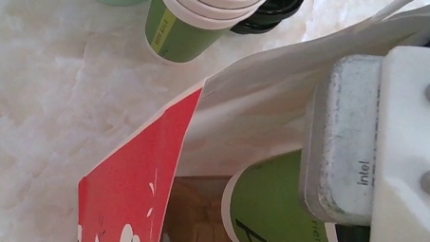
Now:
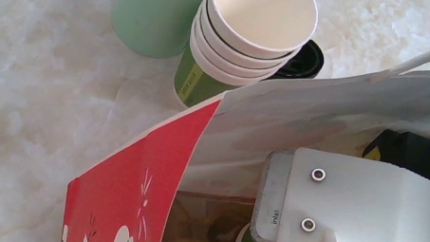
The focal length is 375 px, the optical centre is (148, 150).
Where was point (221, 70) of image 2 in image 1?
[196, 14]
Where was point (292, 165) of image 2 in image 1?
moved
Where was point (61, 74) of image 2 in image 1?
[19, 35]
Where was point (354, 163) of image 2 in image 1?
moved
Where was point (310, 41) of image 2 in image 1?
out of view
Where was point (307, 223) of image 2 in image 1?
moved
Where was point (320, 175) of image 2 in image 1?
moved
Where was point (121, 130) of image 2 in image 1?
[93, 91]
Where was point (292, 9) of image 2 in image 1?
out of view
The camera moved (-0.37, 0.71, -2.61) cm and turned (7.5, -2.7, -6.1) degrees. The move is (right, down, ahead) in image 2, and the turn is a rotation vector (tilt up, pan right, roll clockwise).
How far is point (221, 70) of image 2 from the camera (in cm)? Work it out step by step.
Same point in image 1: (196, 14)
Lens distortion: small
Without the rotation = (196, 14) rotated by (-7.5, 2.7, 6.1) degrees = (223, 73)
Disparity in y = 73 - 70 = 3 px, too small to triangulate
Estimated depth: about 31.2 cm
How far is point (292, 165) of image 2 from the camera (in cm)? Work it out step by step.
Same point in image 1: it moved, so can't triangulate
Estimated depth: about 14.7 cm
